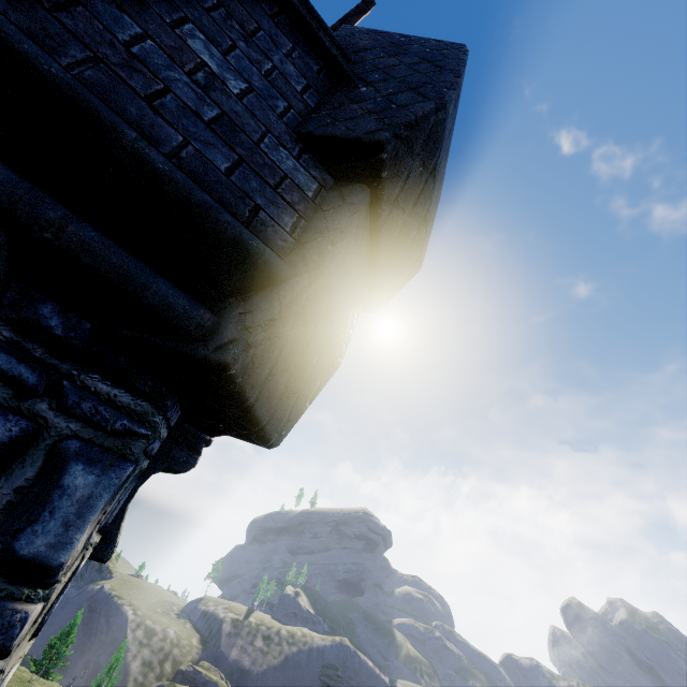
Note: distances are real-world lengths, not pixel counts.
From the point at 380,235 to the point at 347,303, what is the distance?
0.54 metres

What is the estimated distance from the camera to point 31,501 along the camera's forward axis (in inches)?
48.4

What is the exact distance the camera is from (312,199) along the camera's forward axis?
73.0 inches

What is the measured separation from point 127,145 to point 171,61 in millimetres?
596

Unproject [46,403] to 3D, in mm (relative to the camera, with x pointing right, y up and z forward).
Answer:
(-1129, -227, 1307)

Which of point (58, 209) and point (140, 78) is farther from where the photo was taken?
point (140, 78)

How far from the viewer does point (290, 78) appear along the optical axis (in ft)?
6.57

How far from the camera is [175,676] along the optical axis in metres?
77.2

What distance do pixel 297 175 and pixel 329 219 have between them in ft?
0.99

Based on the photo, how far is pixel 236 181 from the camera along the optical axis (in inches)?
61.1

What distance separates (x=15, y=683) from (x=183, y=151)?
2142 inches

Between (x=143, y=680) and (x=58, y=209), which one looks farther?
(x=143, y=680)

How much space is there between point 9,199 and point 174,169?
51 centimetres

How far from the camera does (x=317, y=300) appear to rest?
5.33 ft

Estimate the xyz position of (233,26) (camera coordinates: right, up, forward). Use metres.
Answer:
(-0.58, 1.67, 1.81)

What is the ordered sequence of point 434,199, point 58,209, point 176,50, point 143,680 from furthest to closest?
point 143,680
point 434,199
point 176,50
point 58,209

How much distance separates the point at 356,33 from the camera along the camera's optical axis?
3.01 metres

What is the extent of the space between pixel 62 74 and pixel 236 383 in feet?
3.89

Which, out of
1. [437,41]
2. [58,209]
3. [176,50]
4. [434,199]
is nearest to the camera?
[58,209]

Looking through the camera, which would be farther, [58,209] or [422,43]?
[422,43]

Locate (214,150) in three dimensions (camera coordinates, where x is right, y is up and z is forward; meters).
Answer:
(-0.57, 0.85, 1.52)

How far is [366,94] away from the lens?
215 cm

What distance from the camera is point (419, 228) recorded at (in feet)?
8.68
